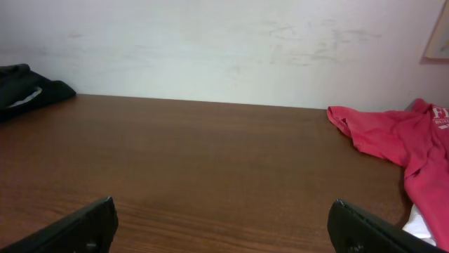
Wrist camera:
Compared with the jaws, the white cloth located at (x=415, y=227) is off to the right.
Seen from the wrist camera, the white cloth located at (x=415, y=227) sits off the gripper axis vertically, at 161 mm down.
The depth of the white cloth located at (x=415, y=227) is 281 mm.
